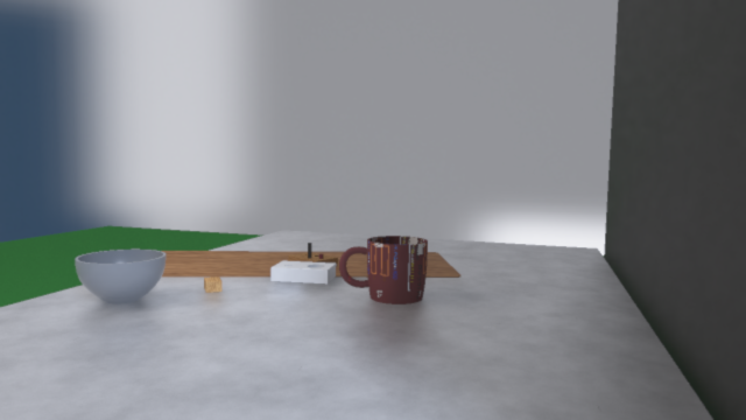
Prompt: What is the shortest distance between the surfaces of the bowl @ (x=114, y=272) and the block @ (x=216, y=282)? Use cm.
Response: 6 cm

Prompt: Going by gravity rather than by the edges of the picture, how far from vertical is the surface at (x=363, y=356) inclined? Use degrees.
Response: 90°

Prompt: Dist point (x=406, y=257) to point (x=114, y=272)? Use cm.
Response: 35 cm

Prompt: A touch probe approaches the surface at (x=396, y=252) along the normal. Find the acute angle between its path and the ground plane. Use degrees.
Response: 0°

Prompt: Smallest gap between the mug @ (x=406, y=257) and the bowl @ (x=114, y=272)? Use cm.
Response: 23 cm

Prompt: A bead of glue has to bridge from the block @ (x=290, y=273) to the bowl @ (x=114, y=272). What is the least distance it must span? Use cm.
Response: 15 cm

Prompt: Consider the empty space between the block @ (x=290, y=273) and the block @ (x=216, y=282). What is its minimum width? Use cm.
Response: 8 cm

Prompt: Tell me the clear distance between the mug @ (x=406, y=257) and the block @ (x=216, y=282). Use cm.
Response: 17 cm

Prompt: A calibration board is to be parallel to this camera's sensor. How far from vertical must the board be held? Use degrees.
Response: 5°

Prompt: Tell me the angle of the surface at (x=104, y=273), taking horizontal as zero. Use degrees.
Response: 82°

